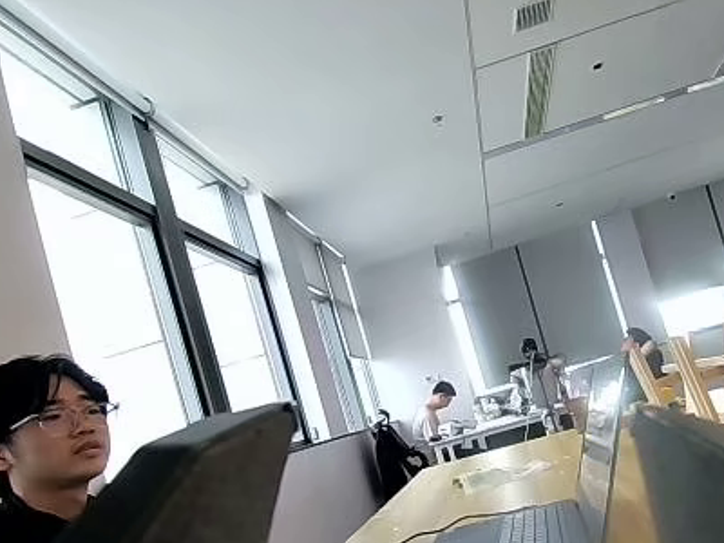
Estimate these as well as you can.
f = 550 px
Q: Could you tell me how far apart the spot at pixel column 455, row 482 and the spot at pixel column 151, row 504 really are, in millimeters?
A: About 1190 millimeters, straight-line.
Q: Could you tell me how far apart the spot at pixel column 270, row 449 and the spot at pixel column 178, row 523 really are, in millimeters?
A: About 22 millimeters, straight-line.
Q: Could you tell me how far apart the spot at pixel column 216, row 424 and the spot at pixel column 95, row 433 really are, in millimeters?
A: About 1020 millimeters, straight-line.
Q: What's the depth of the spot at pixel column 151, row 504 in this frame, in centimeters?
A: I'd estimate 6.4 centimeters.
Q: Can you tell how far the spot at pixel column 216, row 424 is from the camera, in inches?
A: 3.1 inches or so.
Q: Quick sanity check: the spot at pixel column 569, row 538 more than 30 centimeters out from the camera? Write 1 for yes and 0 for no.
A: 1
